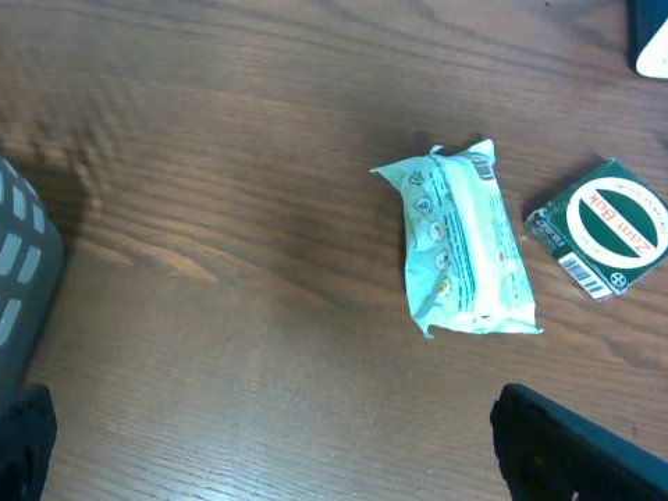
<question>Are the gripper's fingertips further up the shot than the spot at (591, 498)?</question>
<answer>yes</answer>
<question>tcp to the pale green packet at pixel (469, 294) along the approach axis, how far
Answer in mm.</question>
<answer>~141 mm</answer>
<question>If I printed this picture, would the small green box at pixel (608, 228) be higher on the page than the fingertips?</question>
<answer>yes</answer>
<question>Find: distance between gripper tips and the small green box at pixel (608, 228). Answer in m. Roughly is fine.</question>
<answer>~0.26 m</answer>
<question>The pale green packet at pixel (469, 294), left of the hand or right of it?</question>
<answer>right</answer>
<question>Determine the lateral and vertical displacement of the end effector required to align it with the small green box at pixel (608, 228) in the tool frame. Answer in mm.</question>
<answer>196 mm right and 30 mm down</answer>
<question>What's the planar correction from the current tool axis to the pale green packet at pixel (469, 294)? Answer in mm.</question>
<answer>109 mm right and 58 mm down</answer>
